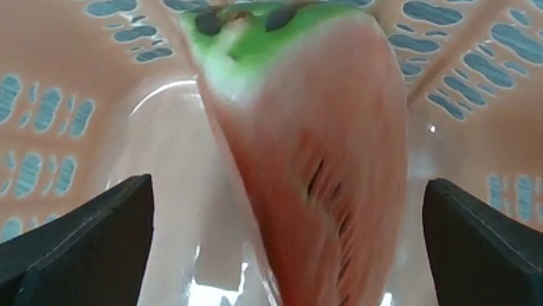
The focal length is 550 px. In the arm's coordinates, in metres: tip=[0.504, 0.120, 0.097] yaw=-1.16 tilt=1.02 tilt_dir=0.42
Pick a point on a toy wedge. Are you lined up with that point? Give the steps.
Toy wedge: pixel (308, 162)
Going straight down, the gripper lands at: (285, 189)
Offset right in the picture ≈ 0.006 m
Offset up in the picture ≈ 0.006 m
Picture right, in the arm's axes = (cos(yaw), sin(yaw)) = (cos(-1.16), sin(-1.16)) = (0.399, -0.917)
Picture up, in the arm's axes = (-sin(yaw), cos(yaw)) = (0.917, 0.399)
Move = offset right × picture right + offset up × picture up = 0.006 × (0.399, -0.917) + 0.006 × (0.917, 0.399) = (0.008, -0.003) m
Goal = tip + move = (0.504, 0.120) + (0.008, -0.003) = (0.512, 0.117) m
Distance to move = √(0.008² + (-0.003)²) = 0.009 m
Lined up (within 0.02 m)? 0.009 < 0.02, so yes
